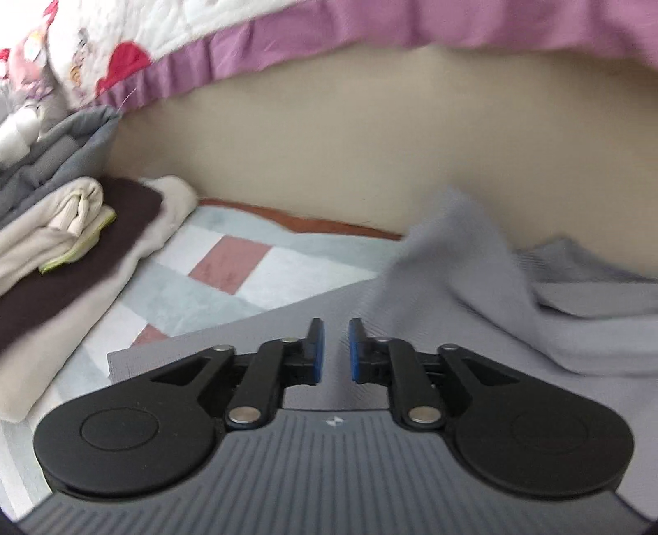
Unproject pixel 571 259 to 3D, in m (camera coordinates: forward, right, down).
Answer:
(0.192, 0.190, -0.006)

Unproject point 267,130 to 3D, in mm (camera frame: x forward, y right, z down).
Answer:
(254, -60, -123)

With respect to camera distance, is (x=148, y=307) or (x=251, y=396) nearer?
(x=251, y=396)

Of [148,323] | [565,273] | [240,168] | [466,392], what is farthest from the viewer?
[240,168]

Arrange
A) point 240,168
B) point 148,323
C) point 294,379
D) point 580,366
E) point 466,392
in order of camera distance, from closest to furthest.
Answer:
point 466,392, point 294,379, point 580,366, point 148,323, point 240,168

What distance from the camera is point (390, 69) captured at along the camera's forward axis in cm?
17.1

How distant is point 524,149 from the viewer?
0.165 m

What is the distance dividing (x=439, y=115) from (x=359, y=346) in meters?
0.161

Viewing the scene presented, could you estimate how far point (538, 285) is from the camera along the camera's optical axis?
191 millimetres

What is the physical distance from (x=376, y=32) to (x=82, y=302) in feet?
1.124

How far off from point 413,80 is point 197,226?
276 millimetres

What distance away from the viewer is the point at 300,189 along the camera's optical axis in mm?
288

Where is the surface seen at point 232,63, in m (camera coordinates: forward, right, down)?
(0.205, -0.086, -0.169)

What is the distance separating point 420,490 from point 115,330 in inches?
12.05

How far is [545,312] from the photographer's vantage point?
0.180 metres

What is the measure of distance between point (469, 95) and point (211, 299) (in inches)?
9.91

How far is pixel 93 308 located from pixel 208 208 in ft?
0.605

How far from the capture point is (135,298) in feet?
0.878

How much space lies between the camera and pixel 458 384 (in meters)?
0.076

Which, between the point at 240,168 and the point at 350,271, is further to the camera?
the point at 240,168

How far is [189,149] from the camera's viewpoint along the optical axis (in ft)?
1.042

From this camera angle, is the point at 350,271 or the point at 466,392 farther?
the point at 350,271

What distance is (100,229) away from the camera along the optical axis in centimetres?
23.7
